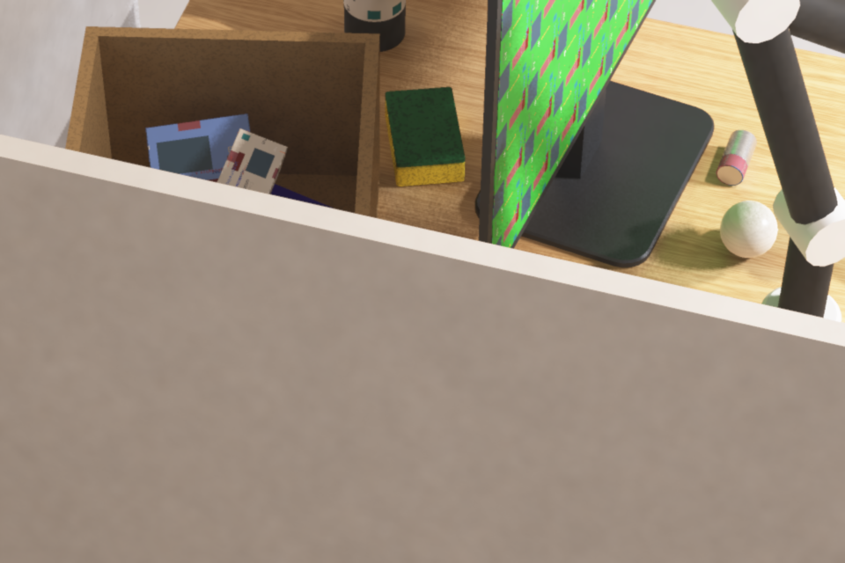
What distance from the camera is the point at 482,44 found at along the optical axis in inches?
99.85

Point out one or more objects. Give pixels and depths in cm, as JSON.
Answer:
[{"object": "ball", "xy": [748, 229], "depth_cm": 231.1}, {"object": "sponge", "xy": [424, 136], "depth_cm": 240.4}]

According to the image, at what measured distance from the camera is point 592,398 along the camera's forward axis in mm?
1788

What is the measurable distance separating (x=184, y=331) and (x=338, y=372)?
116 millimetres

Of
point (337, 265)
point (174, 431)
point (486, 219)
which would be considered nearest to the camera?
point (337, 265)

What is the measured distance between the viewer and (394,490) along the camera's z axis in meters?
1.93

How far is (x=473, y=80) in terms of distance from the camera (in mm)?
2502

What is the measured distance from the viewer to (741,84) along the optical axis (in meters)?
2.50

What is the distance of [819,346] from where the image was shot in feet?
5.52

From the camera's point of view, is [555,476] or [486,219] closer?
[555,476]

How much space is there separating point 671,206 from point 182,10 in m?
1.54

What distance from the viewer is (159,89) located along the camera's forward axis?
91.87 inches

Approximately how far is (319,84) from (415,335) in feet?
1.90

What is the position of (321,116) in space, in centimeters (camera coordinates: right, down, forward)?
(-9.1, -15.0, 235.3)

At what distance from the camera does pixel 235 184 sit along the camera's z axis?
216.1 centimetres

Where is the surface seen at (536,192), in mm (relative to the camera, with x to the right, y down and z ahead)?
(97, -76, 2215)

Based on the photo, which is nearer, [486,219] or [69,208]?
[69,208]

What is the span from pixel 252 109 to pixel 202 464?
0.47 meters
